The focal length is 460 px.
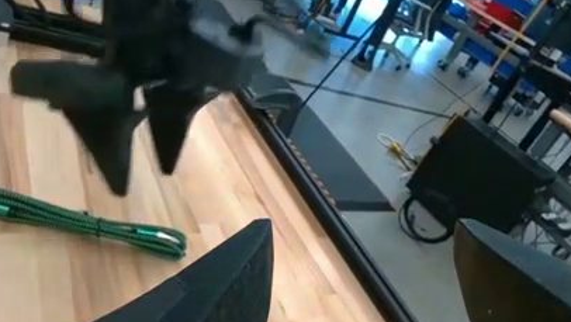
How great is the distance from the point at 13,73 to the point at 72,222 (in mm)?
148

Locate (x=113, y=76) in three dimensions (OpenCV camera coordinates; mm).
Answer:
(-110, -54, 303)

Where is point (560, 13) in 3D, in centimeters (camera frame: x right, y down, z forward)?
(155.9, -83.9, 242.7)

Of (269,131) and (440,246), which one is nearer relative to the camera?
(269,131)

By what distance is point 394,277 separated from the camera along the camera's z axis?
1.992 m

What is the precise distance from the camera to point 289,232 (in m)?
0.507

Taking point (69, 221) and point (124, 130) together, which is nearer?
point (124, 130)

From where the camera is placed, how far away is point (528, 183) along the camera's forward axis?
2.220 meters

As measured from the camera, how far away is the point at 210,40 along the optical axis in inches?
11.88

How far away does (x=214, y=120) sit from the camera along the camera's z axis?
2.119 ft

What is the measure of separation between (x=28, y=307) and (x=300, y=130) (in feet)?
8.420

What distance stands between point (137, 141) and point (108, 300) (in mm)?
223

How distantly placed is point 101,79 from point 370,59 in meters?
4.925

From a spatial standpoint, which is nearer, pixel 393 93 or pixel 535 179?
pixel 535 179

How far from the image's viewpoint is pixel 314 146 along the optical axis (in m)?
2.752

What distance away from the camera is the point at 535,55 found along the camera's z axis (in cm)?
276.7

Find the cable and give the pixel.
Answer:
(78, 224)

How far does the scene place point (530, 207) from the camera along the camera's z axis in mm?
2319
